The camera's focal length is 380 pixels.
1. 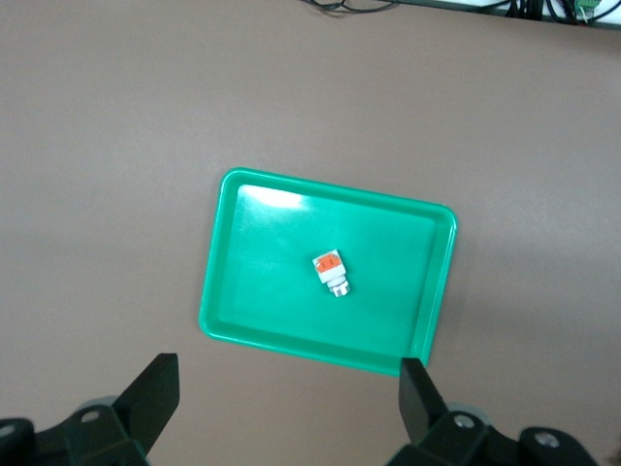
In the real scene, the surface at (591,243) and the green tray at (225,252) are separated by 532 mm, point to point.
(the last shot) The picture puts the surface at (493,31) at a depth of 519 mm.
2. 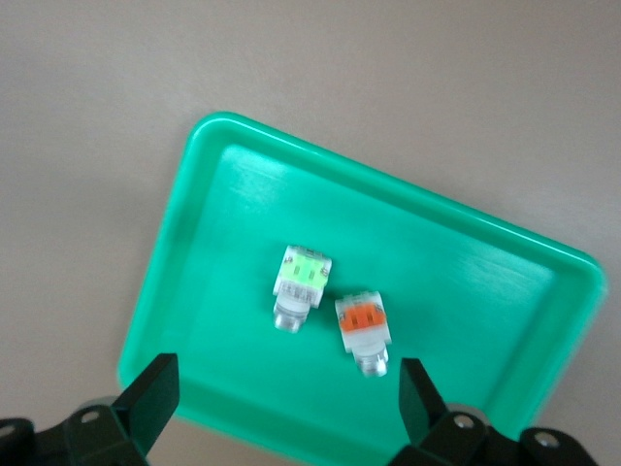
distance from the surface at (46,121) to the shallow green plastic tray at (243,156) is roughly 160 mm
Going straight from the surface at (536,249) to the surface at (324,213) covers 166 mm.
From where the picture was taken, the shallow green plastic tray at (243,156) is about 298 mm away.
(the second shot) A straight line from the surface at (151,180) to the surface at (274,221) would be 105 mm long.
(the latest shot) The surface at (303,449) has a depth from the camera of 327 mm.
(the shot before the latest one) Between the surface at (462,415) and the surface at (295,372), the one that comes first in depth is the surface at (462,415).
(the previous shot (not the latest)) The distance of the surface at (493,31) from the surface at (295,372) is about 568 mm.
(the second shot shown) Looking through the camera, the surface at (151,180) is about 304 mm away.
